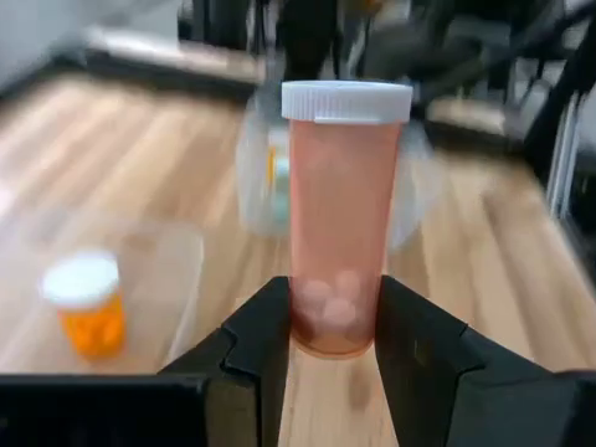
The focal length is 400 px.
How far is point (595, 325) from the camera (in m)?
0.388
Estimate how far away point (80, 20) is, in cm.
302.8
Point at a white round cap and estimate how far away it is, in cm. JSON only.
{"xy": [78, 284], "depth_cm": 25.3}
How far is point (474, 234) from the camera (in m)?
0.467
